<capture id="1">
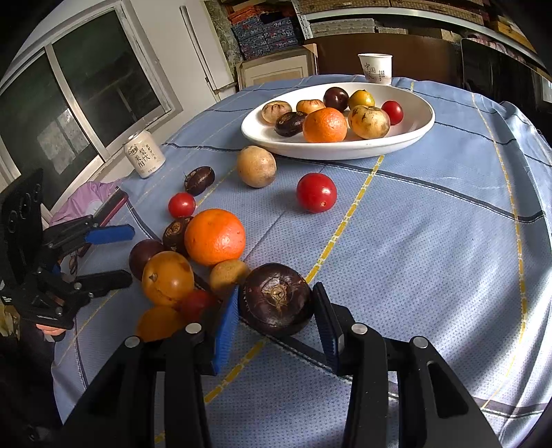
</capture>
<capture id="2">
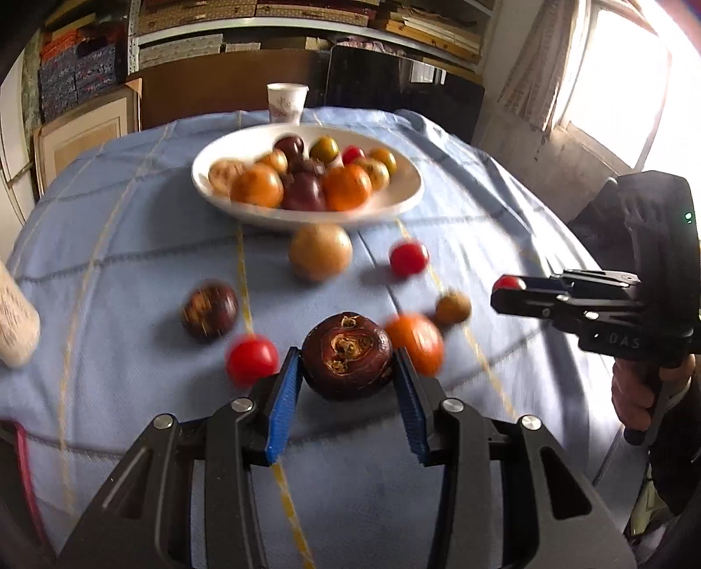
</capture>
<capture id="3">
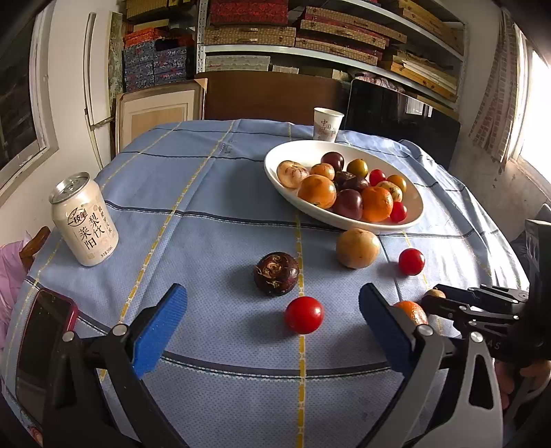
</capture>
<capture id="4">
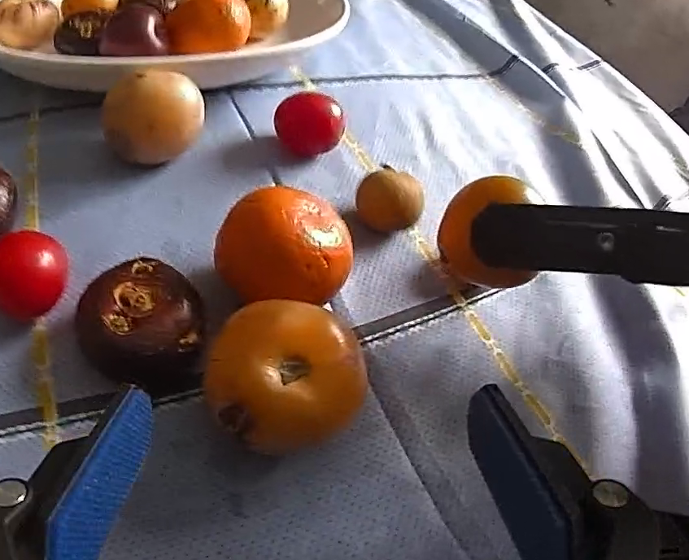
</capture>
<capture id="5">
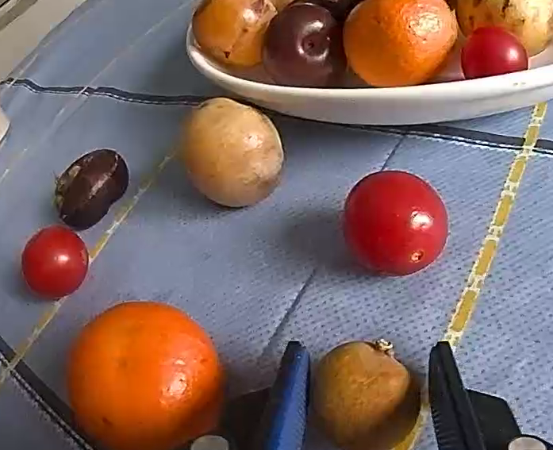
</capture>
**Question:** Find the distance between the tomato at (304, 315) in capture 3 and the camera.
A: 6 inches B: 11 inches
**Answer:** A

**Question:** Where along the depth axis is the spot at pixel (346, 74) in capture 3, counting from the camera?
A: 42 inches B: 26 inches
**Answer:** A

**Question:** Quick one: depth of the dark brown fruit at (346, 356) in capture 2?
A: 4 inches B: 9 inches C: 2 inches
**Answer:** A

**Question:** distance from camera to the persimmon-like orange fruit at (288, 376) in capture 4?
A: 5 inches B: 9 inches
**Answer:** A

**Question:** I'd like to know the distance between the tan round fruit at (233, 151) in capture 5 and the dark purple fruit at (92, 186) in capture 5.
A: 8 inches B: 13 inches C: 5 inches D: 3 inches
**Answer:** D

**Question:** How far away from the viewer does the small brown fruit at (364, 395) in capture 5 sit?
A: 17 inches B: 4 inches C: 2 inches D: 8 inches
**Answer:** B

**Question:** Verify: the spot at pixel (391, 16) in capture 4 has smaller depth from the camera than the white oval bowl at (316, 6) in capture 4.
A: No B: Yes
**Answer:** A

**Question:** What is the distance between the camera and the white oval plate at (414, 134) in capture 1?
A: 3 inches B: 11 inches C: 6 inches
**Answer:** C

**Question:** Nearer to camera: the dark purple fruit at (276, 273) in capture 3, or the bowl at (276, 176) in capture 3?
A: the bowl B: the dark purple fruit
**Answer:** B

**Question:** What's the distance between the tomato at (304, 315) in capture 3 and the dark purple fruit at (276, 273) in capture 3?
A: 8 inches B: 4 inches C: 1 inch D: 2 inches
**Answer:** D

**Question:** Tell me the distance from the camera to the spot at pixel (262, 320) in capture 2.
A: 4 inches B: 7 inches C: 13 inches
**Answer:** B

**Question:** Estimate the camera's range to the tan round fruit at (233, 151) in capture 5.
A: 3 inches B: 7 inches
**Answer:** B

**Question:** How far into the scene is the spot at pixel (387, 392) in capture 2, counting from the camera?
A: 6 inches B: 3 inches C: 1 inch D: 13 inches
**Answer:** A

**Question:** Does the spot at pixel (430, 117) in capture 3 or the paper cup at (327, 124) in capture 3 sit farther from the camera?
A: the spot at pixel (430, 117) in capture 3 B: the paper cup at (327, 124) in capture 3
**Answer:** A

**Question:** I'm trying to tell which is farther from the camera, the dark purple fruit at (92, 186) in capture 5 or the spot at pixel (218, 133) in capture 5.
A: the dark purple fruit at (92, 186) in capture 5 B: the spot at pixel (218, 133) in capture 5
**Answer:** A

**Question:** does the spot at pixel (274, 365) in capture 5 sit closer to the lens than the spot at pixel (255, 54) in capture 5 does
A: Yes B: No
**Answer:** A

